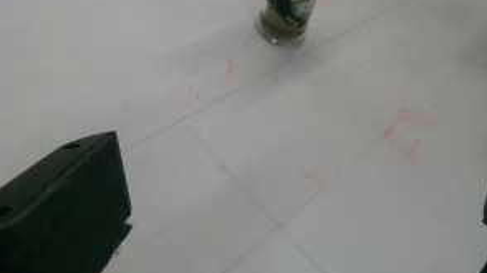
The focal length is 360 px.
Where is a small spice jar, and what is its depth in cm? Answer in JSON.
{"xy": [274, 30], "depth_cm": 27.6}
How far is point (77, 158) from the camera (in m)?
0.070
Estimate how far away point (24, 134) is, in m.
0.195
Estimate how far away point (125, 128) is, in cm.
21.3
